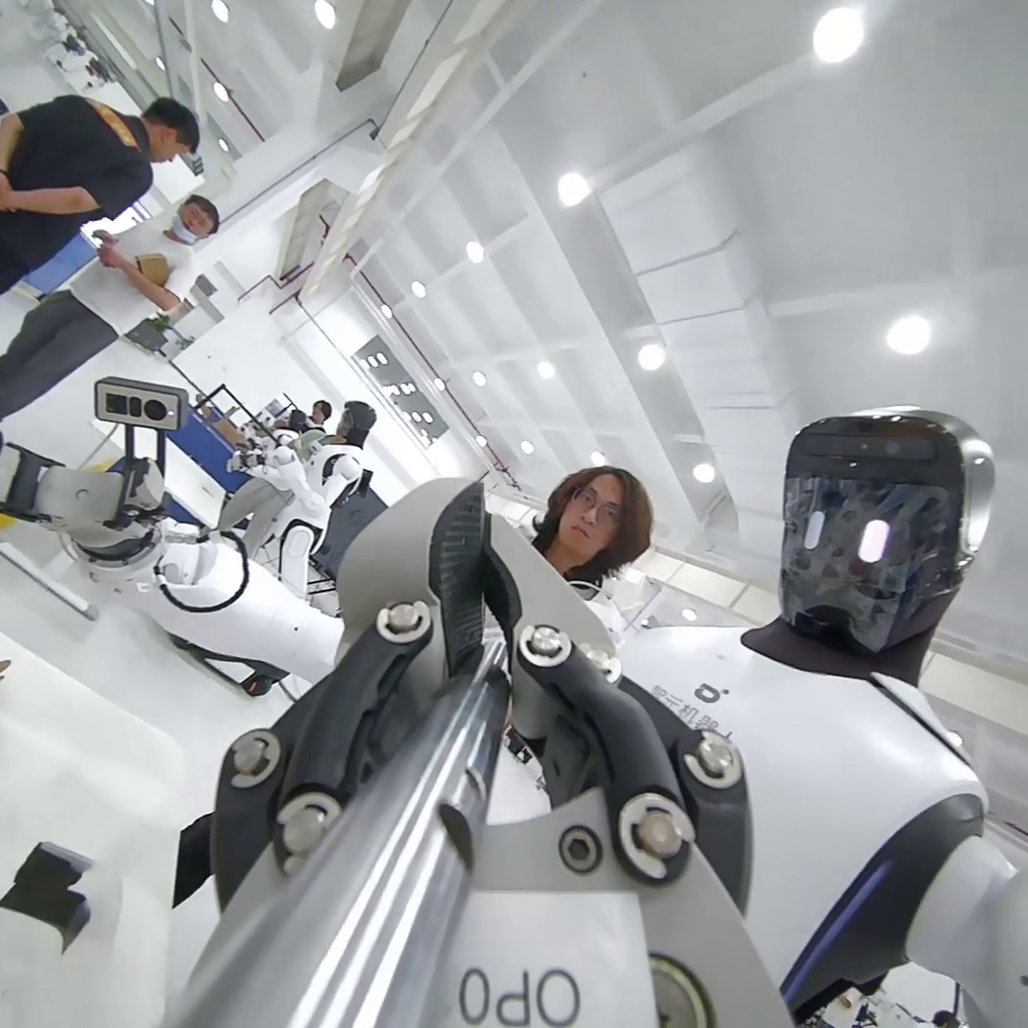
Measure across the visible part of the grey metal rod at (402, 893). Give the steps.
Actual span ≈ 1.9 cm
Edge pixels: (331, 829), (451, 937)
Span in pixels = √((451 − 331)² + (937 − 829)²) = 161 px
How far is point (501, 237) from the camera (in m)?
4.348
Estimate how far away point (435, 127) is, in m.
3.988
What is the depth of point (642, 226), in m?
3.443
